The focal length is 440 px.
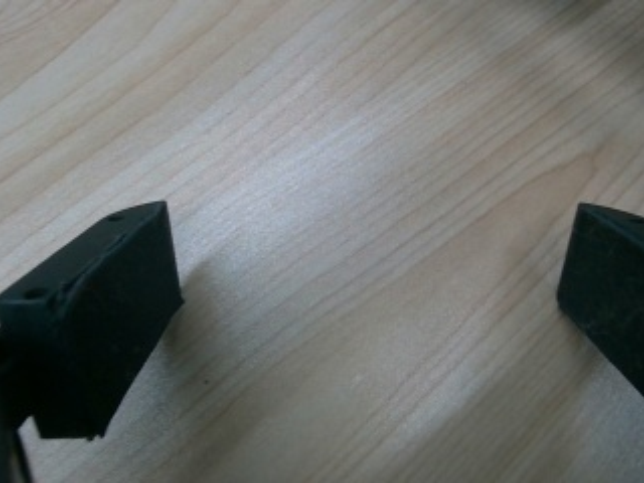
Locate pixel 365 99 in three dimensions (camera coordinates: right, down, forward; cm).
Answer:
(1.2, -3.9, 11.9)

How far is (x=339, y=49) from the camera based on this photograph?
12.6 cm

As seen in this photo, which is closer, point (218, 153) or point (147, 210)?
point (147, 210)

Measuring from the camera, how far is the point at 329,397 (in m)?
0.089

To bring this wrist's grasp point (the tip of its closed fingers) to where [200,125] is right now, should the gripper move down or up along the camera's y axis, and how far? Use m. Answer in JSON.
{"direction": "up", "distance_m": 0.026}

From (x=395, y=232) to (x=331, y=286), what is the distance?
0.80 inches

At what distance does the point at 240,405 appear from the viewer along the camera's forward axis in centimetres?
9.0

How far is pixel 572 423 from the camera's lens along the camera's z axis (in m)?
0.086

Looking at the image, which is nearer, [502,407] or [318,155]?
[502,407]

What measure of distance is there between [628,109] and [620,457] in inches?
3.51

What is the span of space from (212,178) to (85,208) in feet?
0.102

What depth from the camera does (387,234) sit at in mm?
103

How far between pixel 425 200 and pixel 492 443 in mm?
55

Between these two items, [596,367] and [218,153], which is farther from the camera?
[218,153]

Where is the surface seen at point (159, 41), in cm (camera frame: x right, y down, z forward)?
(-4.7, -5.8, 12.9)

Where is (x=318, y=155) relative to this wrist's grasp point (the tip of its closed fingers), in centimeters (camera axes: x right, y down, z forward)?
(-1.0, -1.7, 0.5)

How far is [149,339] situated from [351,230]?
0.162 ft

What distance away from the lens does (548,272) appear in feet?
0.322

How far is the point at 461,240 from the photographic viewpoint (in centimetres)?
10.2

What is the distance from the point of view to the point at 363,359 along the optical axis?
3.63 inches

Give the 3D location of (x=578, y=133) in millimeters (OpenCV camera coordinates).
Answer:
(68, -29, 113)

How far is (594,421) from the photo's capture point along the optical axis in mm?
86

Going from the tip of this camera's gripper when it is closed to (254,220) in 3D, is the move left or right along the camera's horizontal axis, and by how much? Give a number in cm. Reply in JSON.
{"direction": "left", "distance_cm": 2.6}

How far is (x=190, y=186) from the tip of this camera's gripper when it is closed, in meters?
0.043

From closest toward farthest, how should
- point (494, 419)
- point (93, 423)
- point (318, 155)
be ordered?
point (93, 423) → point (494, 419) → point (318, 155)

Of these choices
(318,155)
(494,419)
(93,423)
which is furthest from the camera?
(318,155)

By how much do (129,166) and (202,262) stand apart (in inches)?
1.33
